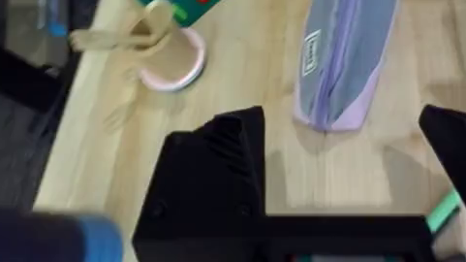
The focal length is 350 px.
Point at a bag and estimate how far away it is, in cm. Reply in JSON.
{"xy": [349, 28], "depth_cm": 28.3}
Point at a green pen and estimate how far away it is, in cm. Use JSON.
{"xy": [445, 210], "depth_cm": 29.3}
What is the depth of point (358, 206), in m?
0.318
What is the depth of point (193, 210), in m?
0.105
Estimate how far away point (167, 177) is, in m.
0.119
